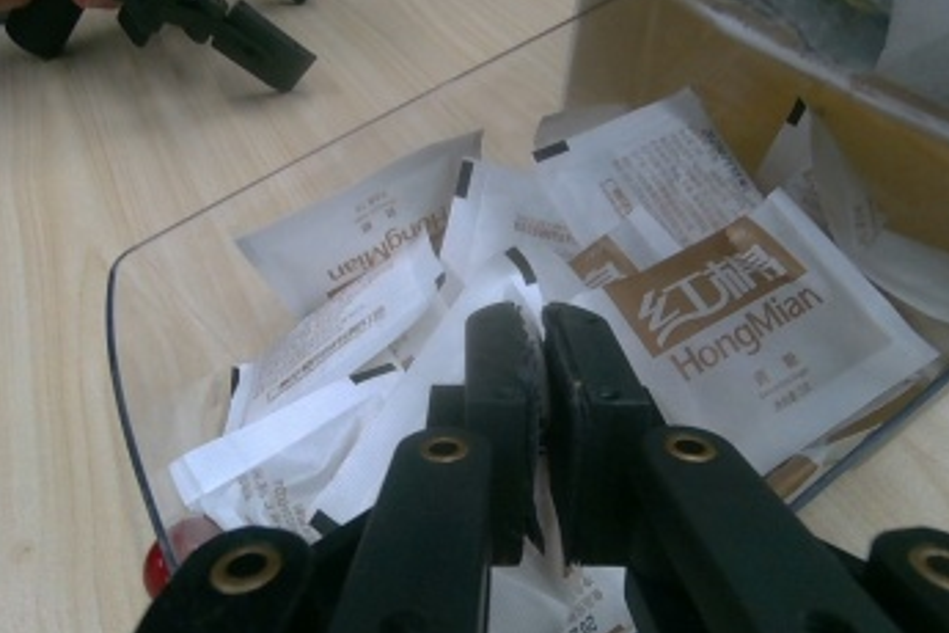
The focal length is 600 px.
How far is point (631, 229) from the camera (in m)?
0.14
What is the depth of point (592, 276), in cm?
13.8
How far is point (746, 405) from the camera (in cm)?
11.9
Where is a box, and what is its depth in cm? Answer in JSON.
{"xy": [658, 37], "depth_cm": 17.0}
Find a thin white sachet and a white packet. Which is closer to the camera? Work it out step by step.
Thin white sachet: at (653, 161), depth: about 15.4 cm
White packet: at (766, 339), depth: about 12.4 cm
Depths: 12.4 < 15.4
Answer: white packet
